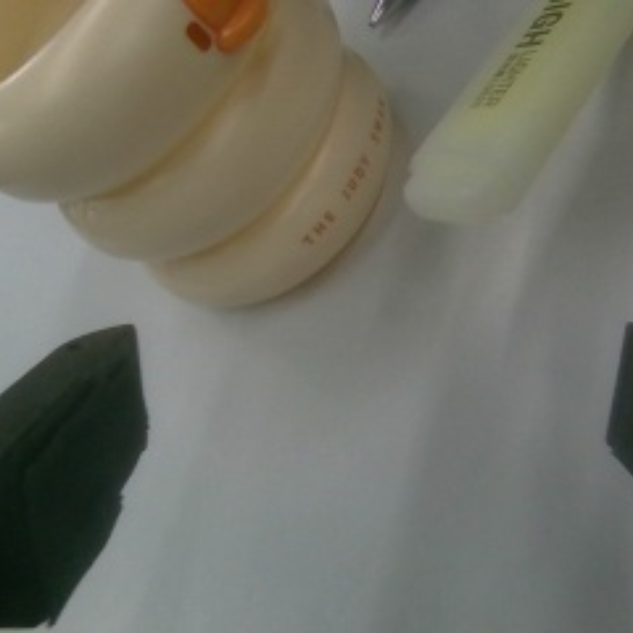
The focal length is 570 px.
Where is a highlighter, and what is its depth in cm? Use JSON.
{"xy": [481, 159], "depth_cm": 11.0}
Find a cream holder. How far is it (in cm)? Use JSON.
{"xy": [146, 112], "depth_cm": 12.4}
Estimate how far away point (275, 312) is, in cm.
19.3
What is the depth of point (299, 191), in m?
0.160
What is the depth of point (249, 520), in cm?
16.5
